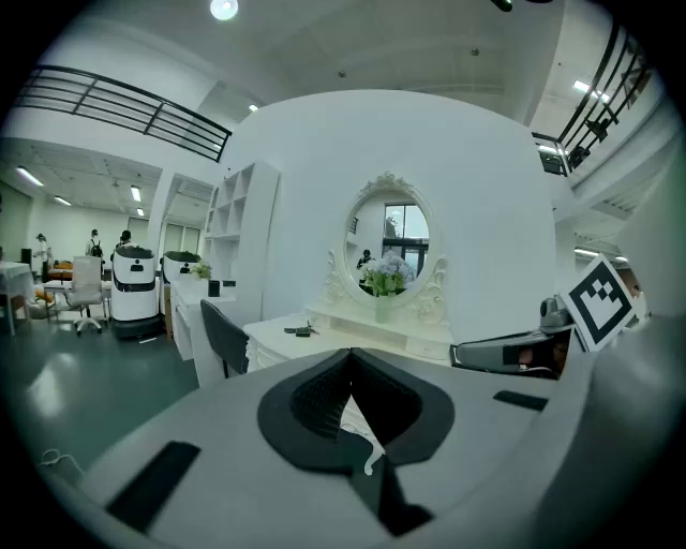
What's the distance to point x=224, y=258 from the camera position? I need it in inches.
Approx. 60in.

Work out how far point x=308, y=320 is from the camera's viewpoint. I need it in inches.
Approx. 34in.

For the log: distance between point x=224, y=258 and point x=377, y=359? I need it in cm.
Approx. 195cm.

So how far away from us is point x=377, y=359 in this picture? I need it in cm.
Approx. 9cm.

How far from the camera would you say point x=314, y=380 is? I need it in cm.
Approx. 7cm.

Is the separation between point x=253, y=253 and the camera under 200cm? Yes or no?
Yes.

